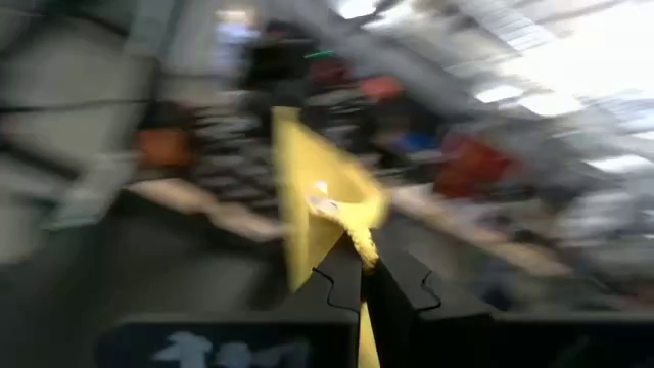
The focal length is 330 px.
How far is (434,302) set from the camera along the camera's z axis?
6.1 centimetres

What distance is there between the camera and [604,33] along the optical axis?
2.179 metres

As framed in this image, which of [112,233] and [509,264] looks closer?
[112,233]

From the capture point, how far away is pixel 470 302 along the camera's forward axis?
61 mm

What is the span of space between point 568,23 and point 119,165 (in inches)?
110.77

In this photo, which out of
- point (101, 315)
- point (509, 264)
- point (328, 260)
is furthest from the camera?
point (509, 264)

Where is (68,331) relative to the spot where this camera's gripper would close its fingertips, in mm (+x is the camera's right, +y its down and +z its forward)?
(-305, 147, 263)

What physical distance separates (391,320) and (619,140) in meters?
3.126

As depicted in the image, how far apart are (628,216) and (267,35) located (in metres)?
2.809

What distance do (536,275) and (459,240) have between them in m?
0.532

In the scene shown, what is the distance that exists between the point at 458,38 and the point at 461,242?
1.567 m

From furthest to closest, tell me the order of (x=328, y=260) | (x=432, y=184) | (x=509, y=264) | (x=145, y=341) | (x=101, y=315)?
(x=432, y=184)
(x=509, y=264)
(x=101, y=315)
(x=328, y=260)
(x=145, y=341)

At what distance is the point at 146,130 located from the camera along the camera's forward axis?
25.71 inches

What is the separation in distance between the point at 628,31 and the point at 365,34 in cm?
174.2

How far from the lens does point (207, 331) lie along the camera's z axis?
0.035 metres

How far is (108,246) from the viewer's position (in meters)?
0.516

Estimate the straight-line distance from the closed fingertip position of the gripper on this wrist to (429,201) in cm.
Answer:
253.4

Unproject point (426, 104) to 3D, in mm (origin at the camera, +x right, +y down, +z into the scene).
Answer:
(819, -671, 2762)

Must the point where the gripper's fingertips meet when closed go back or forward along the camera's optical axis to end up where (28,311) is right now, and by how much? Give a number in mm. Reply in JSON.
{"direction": "forward", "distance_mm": 263}

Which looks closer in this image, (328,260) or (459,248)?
(328,260)

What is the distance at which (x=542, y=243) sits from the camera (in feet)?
7.961

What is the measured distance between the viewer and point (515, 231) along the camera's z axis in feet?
8.195

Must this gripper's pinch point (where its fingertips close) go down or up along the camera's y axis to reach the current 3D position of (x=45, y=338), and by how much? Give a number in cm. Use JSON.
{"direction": "down", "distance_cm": 14.7}

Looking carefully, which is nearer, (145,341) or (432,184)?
(145,341)

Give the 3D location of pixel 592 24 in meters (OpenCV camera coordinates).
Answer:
(1.754, -1.072, 2.183)

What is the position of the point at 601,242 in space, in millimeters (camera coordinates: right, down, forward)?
(1841, 387, 2213)

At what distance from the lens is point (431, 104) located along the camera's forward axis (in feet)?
9.035
